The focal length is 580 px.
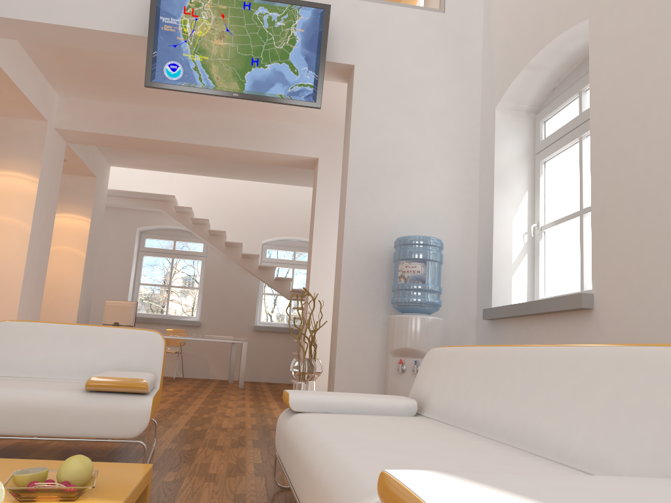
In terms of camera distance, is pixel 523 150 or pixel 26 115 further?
pixel 26 115

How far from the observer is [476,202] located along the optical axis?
4.85 m

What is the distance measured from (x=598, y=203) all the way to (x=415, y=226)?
1770 mm

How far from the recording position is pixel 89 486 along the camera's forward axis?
1544 mm

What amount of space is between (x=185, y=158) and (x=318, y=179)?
109 inches

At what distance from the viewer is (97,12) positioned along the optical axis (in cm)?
462

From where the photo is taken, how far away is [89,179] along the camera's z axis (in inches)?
346

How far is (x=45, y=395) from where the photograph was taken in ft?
8.21

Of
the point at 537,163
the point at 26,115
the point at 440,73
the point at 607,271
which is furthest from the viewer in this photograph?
the point at 26,115

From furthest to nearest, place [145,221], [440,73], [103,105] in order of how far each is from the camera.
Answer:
[145,221], [103,105], [440,73]

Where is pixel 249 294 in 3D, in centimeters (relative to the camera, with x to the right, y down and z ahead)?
(-159, 80, 1078)

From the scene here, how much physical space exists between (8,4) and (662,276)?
4886mm

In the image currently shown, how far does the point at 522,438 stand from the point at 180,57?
3972 mm

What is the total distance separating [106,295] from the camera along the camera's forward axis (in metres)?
10.4

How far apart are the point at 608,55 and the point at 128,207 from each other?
8744 mm

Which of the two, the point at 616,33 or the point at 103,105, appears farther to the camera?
the point at 103,105

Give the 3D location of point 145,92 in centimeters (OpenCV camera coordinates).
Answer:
(-217, -182, 663)

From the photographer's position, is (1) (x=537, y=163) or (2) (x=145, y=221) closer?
(1) (x=537, y=163)

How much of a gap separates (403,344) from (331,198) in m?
3.39

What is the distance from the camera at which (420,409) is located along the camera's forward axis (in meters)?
2.44

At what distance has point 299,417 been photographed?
215 centimetres

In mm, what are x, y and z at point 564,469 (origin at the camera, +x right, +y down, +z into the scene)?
(520, 495, 1319)

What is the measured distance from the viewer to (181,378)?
10.2 m
